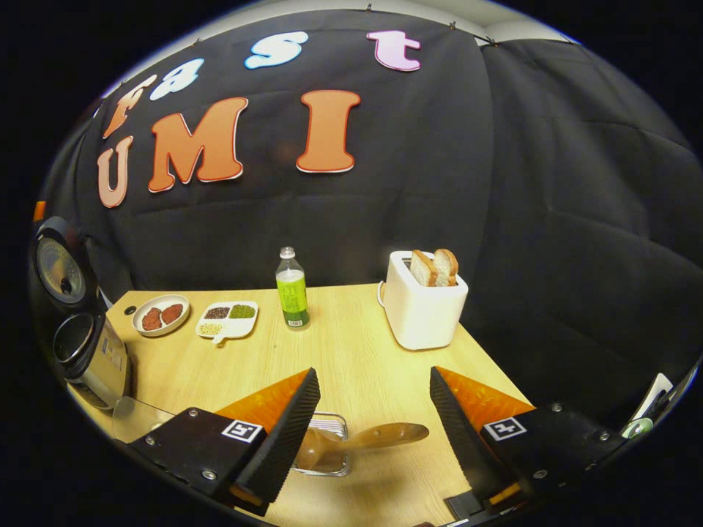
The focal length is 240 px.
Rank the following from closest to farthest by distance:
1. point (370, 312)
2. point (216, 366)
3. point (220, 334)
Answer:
point (216, 366) → point (220, 334) → point (370, 312)

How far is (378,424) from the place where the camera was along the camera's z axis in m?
0.267

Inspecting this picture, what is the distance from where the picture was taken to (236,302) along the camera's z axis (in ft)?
1.893

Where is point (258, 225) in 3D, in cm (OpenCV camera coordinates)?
(-26.5, -12.2, 62.6)

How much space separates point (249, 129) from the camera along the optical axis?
502 millimetres

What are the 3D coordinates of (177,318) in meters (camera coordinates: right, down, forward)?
(-0.466, 0.157, 0.480)

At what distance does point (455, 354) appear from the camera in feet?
1.328

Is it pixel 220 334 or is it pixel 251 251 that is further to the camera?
pixel 251 251

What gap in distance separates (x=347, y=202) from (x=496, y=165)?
0.518m

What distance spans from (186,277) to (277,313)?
1.313 feet

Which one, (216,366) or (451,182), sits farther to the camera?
(451,182)

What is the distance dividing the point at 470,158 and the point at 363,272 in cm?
54.3

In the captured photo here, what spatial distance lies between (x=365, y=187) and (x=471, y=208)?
1.174 feet

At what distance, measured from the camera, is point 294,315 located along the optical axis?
47.7 cm

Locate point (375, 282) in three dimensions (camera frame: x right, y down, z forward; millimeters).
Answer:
(75, 67, 740)

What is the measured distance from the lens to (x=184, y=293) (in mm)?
640

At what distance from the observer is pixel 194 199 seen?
56.1 cm

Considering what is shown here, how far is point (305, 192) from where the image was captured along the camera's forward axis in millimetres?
607

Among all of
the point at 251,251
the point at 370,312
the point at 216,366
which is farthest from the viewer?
the point at 251,251

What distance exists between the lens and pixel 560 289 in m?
0.431

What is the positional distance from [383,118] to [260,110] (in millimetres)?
348

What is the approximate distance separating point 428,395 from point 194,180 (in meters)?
0.819

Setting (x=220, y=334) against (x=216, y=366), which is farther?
(x=220, y=334)
